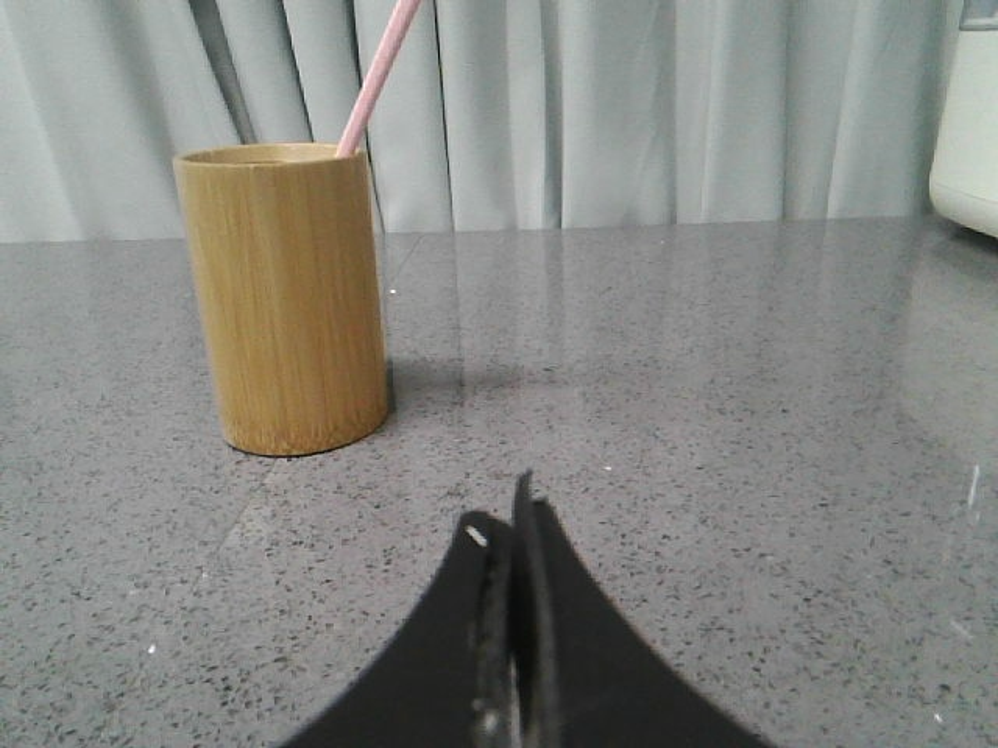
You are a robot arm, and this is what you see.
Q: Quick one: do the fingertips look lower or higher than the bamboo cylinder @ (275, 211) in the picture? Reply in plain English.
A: The fingertips are lower in the picture.
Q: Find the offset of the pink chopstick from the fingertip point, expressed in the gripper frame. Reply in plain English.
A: In the end effector's own frame, reaching the pink chopstick takes a move of 4.6 cm to the left, 8.2 cm up and 23.7 cm forward.
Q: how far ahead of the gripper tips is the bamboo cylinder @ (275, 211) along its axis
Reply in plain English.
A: In the pointing direction, the distance still to close between the jaws and the bamboo cylinder is 21.2 cm.
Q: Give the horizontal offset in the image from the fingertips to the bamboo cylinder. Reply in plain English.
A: The horizontal offset in the image from the tool tip to the bamboo cylinder is 9.3 cm to the left.
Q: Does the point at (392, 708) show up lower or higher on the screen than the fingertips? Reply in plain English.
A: The point at (392, 708) is lower in the photo.
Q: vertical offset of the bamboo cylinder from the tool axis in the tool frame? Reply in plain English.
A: Aligning the fingers with the bamboo cylinder, as seen in the wrist camera, takes a vertical move of 1.7 cm up.
